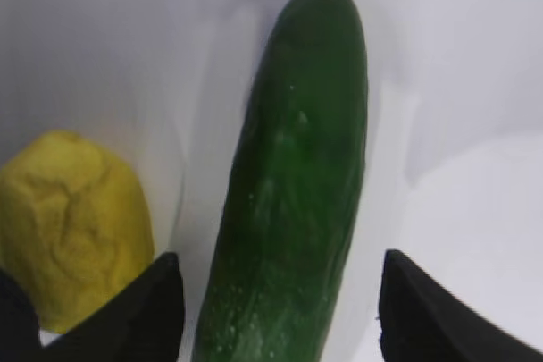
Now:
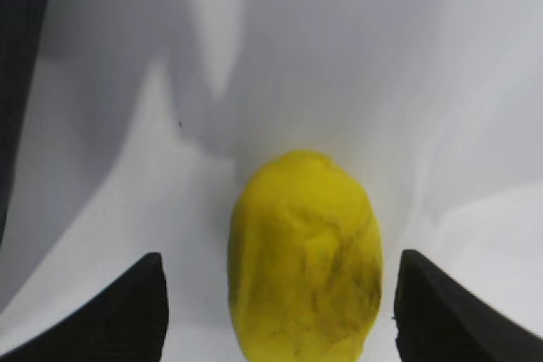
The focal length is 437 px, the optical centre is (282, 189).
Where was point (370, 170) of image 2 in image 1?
[132, 134]
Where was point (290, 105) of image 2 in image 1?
[53, 90]
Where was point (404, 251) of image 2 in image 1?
on the gripper
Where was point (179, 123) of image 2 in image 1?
out of view
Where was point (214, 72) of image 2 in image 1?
out of view
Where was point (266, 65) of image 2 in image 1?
[25, 59]
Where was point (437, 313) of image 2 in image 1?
on the gripper
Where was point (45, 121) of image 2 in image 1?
out of view
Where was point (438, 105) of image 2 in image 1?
[170, 70]
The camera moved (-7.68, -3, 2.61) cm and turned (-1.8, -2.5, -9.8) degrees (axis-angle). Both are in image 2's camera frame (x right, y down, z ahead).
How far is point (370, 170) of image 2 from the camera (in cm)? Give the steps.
Match in image 1: (132, 134)
Lens distortion: small
Without the rotation = (132, 134) rotated by (1.8, 2.5, 9.8) degrees = (165, 98)
Disparity in x = 165 - 370 = -205 px
Pixels from centre = 165 - 282 = -117 px
Depth = (focal length * move right - pixels from centre * move ahead) / disparity = (437 * (-7.68) - (-117) * 2.61) / (-205) = (-3356.16 - (-305.37)) / (-205) = -3050.79 / (-205) = 14.9 cm
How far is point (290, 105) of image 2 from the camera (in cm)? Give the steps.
Match in image 1: (53, 90)
Lens distortion: small
Without the rotation = (53, 90) rotated by (1.8, 2.5, 9.8) degrees = (96, 42)
Disparity in x = 96 - 290 = -194 px
Pixels from centre = 96 - 282 = -186 px
Depth = (focal length * move right - pixels from centre * move ahead) / disparity = (437 * (-7.68) - (-186) * 2.61) / (-194) = (-3356.16 - (-485.46)) / (-194) = -2870.7 / (-194) = 14.8 cm
